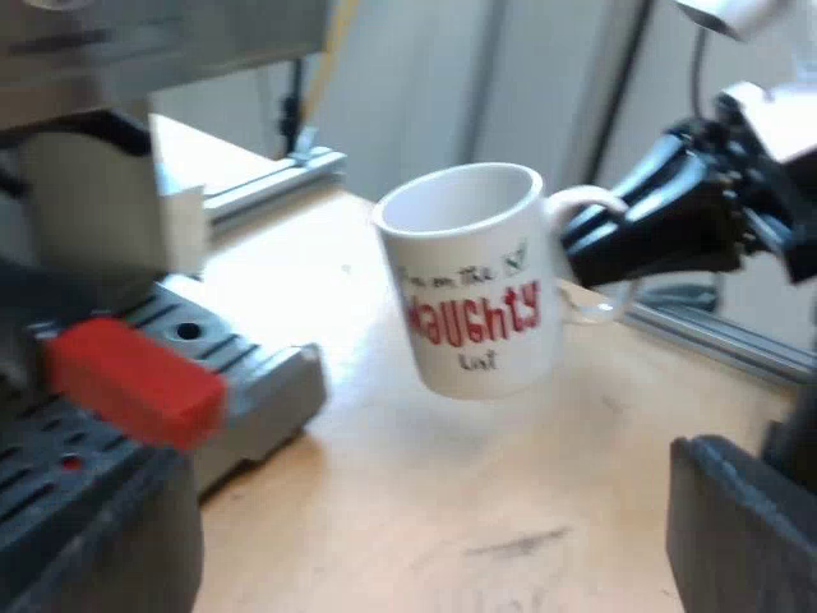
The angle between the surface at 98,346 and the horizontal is 1 degree.
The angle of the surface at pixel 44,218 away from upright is 5 degrees.
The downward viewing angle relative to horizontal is 32 degrees.
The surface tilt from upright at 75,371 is 7 degrees.
